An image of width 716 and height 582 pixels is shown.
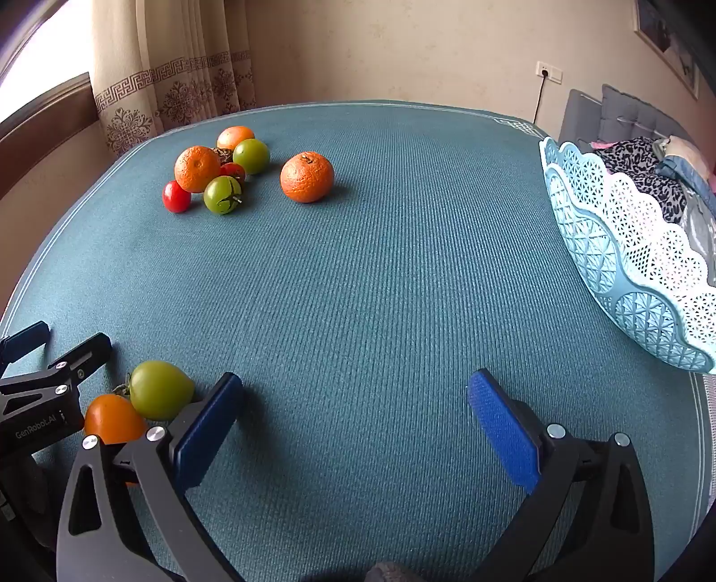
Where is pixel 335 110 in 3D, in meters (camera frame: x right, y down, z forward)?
(-0.031, -0.285, 0.353)

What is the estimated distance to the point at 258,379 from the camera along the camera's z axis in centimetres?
11.1

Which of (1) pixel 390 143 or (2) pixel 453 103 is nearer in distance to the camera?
(1) pixel 390 143

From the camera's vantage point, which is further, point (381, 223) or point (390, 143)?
point (390, 143)

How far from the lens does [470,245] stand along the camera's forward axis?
15.8 centimetres

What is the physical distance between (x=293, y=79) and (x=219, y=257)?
1.38 m

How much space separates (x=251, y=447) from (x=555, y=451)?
4.24 inches

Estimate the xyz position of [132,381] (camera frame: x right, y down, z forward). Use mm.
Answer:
(-95, 36, 84)

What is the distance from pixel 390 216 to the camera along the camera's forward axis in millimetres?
177

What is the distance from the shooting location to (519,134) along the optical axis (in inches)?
12.40

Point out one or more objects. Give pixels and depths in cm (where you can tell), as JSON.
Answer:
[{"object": "green tomato", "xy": [159, 389], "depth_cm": 8.7}, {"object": "light blue lattice basket", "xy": [627, 250]}, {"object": "orange fruit", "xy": [114, 418]}]

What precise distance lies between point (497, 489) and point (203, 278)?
0.18 metres

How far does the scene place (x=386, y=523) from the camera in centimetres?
7.5

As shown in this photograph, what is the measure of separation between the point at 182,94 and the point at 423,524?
3.000 feet

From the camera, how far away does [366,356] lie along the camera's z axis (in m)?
0.12

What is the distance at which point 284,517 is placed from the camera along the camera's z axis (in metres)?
0.08

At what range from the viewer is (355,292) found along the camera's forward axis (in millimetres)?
138

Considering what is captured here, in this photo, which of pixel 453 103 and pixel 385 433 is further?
pixel 453 103
